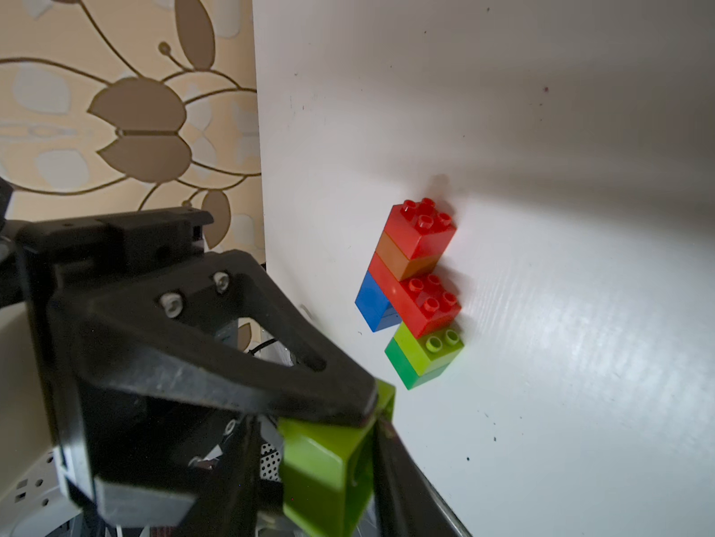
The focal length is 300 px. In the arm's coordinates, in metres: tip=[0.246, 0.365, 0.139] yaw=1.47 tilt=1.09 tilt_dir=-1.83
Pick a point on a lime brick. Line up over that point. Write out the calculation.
Lime brick: pixel (325, 469)
Going straight down, the gripper lands at: (541, 333)
Error right in the image ≈ 0.013 m (measured in the arm's xy plane; from this camera angle, the point appears left of the landing spot)
Error up in the image ≈ 0.003 m
Image right, in the arm's axes = (cos(yaw), sin(yaw)) = (cos(1.47), sin(1.47)) = (0.101, 0.995)
Image up, in the arm's axes = (-sin(yaw), cos(yaw)) = (-0.995, 0.101)
Move = error right · image right + error up · image up = 0.013 · (0.101, 0.995) + 0.003 · (-0.995, 0.101) = (-0.002, 0.013) m
Goal = tip + move = (0.246, 0.365) + (-0.002, 0.013) = (0.244, 0.378) m
Distance to move = √((-0.002)² + 0.013²) = 0.013 m
Already lined up (within 0.02 m)? 0.013 < 0.02, so yes
